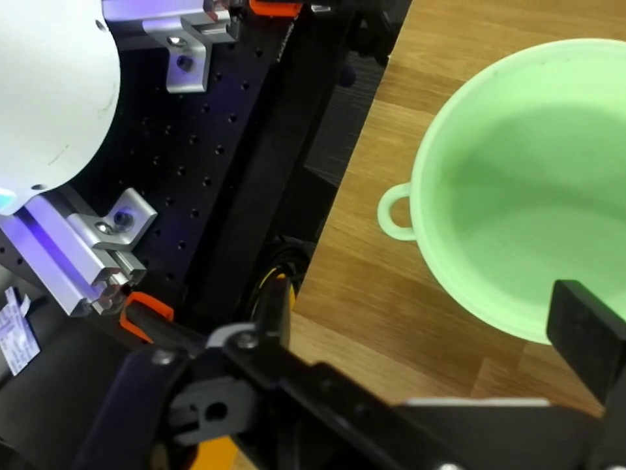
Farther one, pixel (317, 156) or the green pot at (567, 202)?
pixel (317, 156)

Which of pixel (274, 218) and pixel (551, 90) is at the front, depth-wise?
pixel (551, 90)

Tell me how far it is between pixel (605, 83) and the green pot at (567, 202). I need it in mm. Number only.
67

